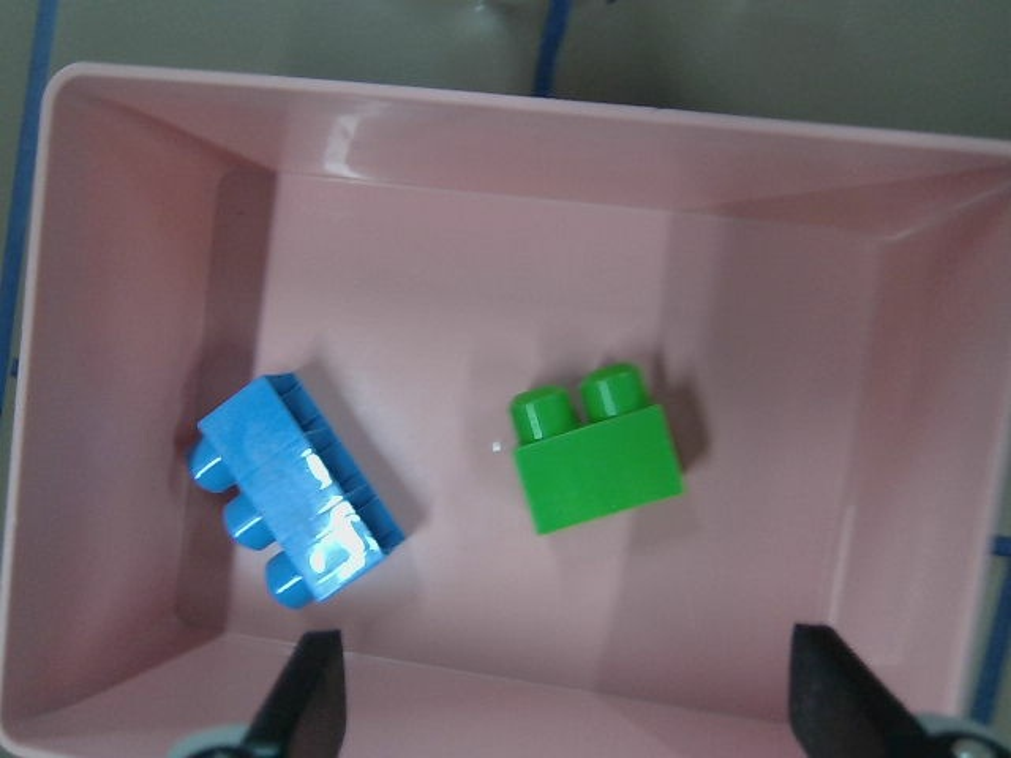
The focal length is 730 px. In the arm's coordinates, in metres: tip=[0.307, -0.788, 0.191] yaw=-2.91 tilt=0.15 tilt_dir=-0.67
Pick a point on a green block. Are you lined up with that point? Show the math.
Green block: at (597, 460)
Where the gripper would land: (573, 529)
Error right in the image ≈ 0.011 m
Error up in the image ≈ 0.028 m
Image right, in the arm's axes = (cos(yaw), sin(yaw)) = (cos(-2.91), sin(-2.91)) = (-0.973, -0.230)
Image up, in the arm's axes = (-sin(yaw), cos(yaw)) = (0.230, -0.973)
Move = error right × image right + error up × image up = 0.011 × (-0.973, -0.230) + 0.028 × (0.230, -0.973) = (-0.004, -0.030) m
Goal = tip + move = (0.307, -0.788) + (-0.004, -0.030) = (0.303, -0.818) m
Distance to move = √((-0.004)² + (-0.030)²) = 0.030 m
Lined up (within 0.02 m)? 0.030 ≥ 0.02, so no
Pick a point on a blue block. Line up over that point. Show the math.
Blue block: at (297, 510)
Where the gripper would land: (573, 529)
Error right in the image ≈ -0.118 m
Error up in the image ≈ 0.007 m
Image right, in the arm's axes = (cos(yaw), sin(yaw)) = (cos(-2.91), sin(-2.91)) = (-0.973, -0.230)
Image up, in the arm's axes = (-sin(yaw), cos(yaw)) = (0.230, -0.973)
Move = error right × image right + error up × image up = -0.118 × (-0.973, -0.230) + 0.007 × (0.230, -0.973) = (0.116, 0.020) m
Goal = tip + move = (0.307, -0.788) + (0.116, 0.020) = (0.423, -0.768) m
Distance to move = √(0.116² + 0.020²) = 0.118 m
Lined up to begin with (within 0.02 m)? 0.118 ≥ 0.02, so no
